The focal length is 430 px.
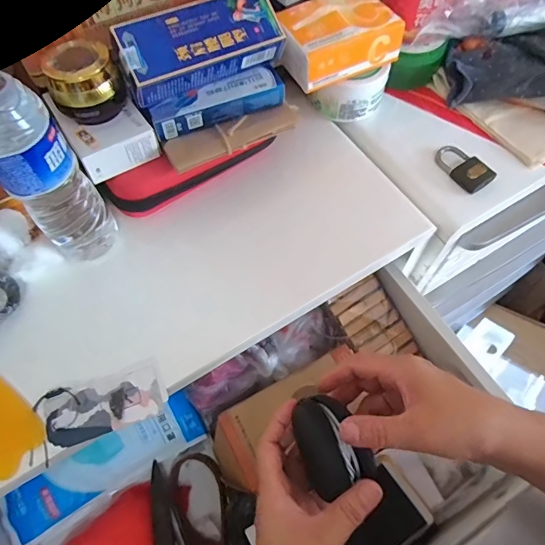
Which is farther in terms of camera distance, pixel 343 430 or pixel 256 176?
pixel 256 176

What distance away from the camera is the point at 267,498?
0.304 m

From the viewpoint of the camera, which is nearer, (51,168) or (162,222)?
(51,168)

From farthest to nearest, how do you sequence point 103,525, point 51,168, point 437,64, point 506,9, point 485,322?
point 485,322 > point 437,64 > point 506,9 > point 103,525 > point 51,168

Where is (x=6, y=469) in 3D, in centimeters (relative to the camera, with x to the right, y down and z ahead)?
(-21.8, 16.1, 34.9)

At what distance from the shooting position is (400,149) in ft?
1.704

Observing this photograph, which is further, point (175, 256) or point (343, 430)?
point (175, 256)

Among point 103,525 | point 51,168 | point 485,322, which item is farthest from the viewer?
point 485,322

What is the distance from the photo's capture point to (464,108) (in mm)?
532

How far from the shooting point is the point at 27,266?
41.7 cm

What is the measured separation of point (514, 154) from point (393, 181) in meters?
0.145

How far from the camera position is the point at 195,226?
49.7cm

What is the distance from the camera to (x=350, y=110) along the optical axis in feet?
1.680

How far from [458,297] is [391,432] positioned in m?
0.936

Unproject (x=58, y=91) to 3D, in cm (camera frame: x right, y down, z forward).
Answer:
(-18.9, -16.0, 37.7)

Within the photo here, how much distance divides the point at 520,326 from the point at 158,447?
0.984m

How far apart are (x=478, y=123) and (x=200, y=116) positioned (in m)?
0.342

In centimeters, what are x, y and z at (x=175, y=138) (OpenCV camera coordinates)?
(-9.9, -13.6, 43.2)

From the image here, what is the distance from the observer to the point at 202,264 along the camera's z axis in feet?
1.604

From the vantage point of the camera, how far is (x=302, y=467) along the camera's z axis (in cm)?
35.4

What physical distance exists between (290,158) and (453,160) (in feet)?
0.633

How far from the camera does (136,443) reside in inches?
17.97

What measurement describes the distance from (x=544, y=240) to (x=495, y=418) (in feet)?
2.898
